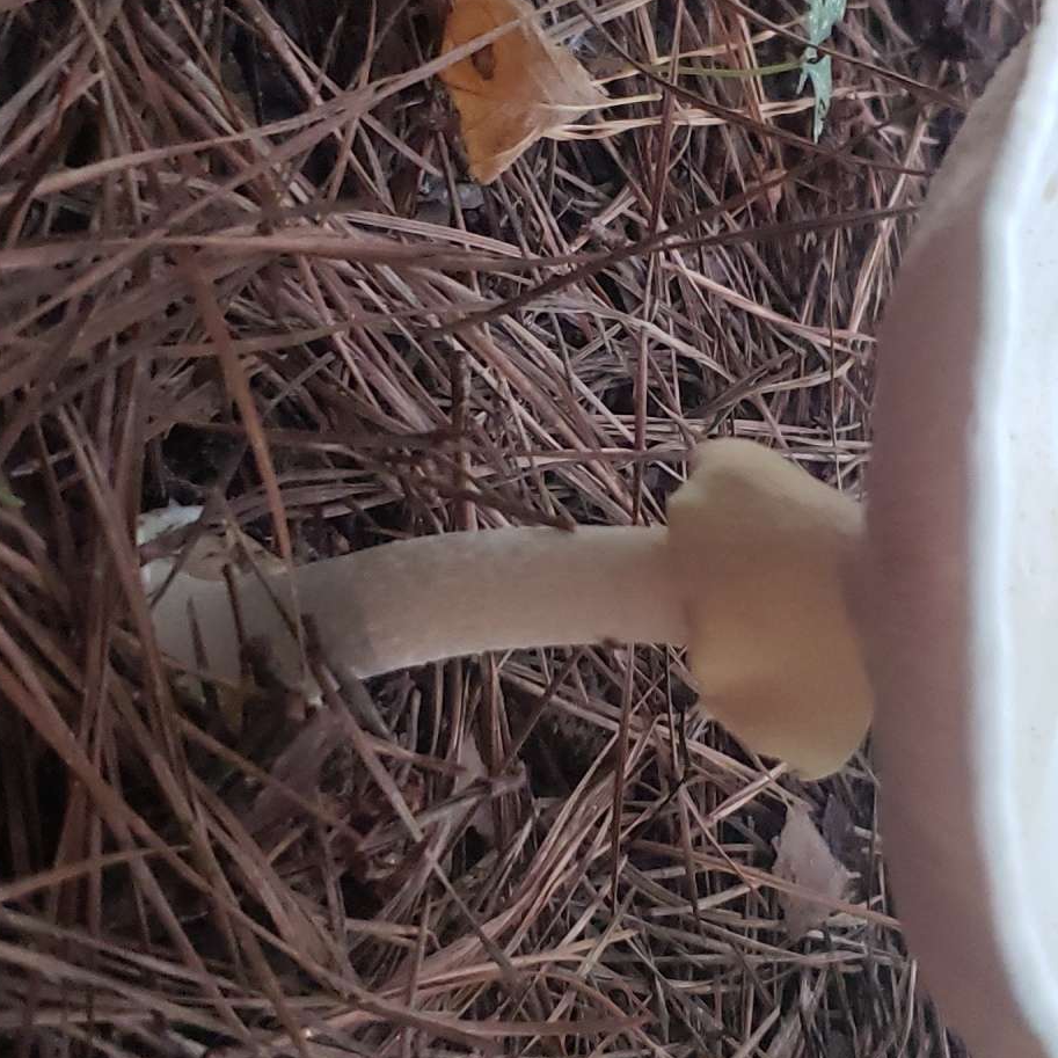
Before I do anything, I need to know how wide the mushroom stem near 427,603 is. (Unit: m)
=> About 0.012 m, judging by the image.
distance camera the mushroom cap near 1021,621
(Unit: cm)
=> About 17.0 cm.
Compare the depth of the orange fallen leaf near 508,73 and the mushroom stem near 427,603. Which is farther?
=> Farther: the orange fallen leaf
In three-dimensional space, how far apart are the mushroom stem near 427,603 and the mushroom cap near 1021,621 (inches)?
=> That's roughly 2.5 in.
